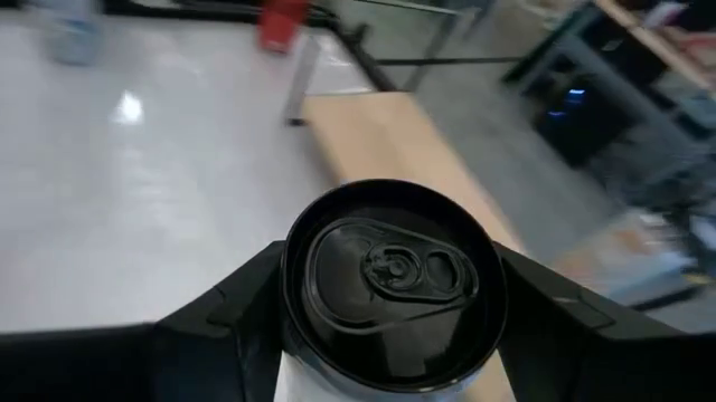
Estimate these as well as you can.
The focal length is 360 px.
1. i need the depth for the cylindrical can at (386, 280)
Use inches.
I'd say 3 in.
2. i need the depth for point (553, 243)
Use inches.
I'd say 73 in.
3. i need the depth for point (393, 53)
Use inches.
I'd say 94 in.
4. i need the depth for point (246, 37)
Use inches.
I'd say 22 in.
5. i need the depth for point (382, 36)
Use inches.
I'd say 97 in.
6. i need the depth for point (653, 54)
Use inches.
I'd say 83 in.
